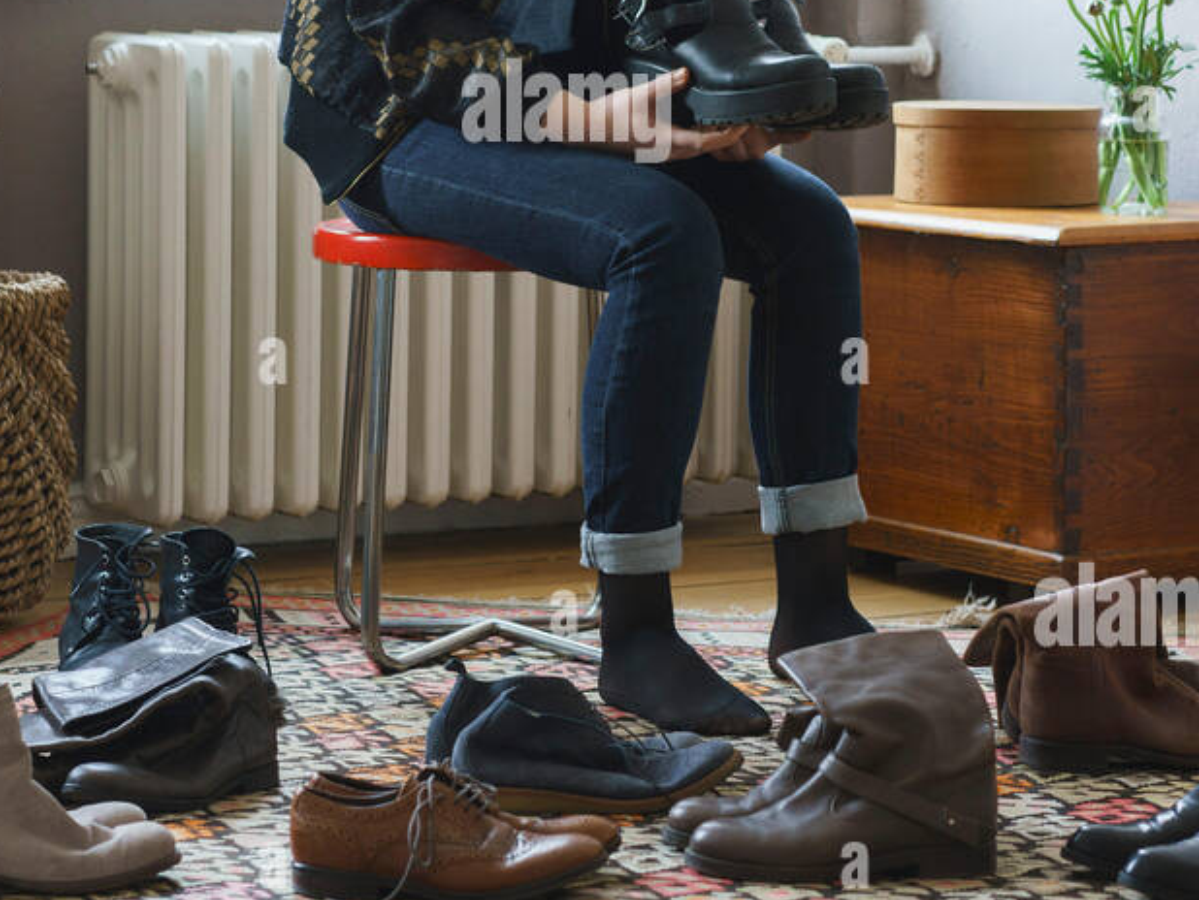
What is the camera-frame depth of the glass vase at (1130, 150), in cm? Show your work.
Edge pixels: (1134, 86), (1134, 215)
Physical size across the line of sight ≈ 15.1 cm
Size in the image = 215 - 86 = 129 px
Focal length ≈ 2430 px
Depth = focal length * physical size / size in the image = 2430 * 15.1 / 129 = 284.4 cm
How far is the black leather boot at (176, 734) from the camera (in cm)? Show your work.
Edge pixels: (44, 750), (276, 694)
Physical size across the line of sight ≈ 19.0 cm
Size in the image = sqrt((276 - 44)^2 + (750 - 694)^2) = 239 px
Depth = focal length * physical size / size in the image = 2430 * 19.0 / 239 = 193.2 cm
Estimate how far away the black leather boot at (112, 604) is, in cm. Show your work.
Edge pixels: (113, 522), (98, 656)
Physical size across the line of sight ≈ 12.1 cm
Size in the image = sqrt((113 - 98)^2 + (656 - 522)^2) = 135 px
Depth = focal length * physical size / size in the image = 2430 * 12.1 / 135 = 217.8 cm
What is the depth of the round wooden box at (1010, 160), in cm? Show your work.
Edge pixels: (894, 152), (1099, 156)
Physical size across the line of sight ≈ 23.7 cm
Size in the image = sqrt((1099 - 894)^2 + (156 - 152)^2) = 205 px
Depth = focal length * physical size / size in the image = 2430 * 23.7 / 205 = 280.9 cm
